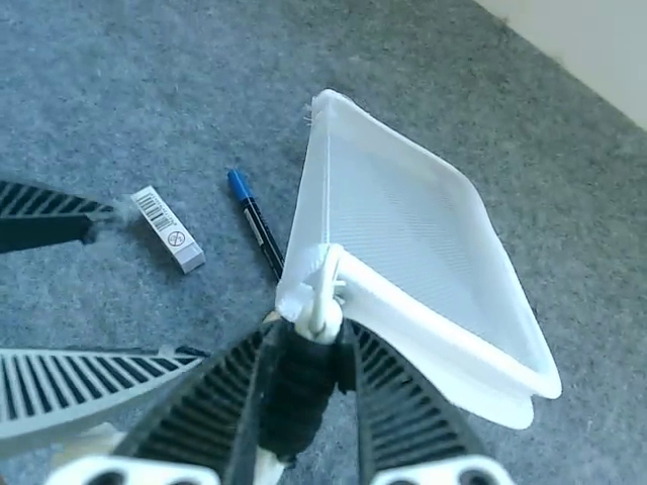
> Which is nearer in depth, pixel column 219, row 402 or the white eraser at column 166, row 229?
I'd say pixel column 219, row 402.
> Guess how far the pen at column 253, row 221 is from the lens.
Roughly 12.0 inches.
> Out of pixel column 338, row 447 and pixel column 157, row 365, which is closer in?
That's pixel column 157, row 365.
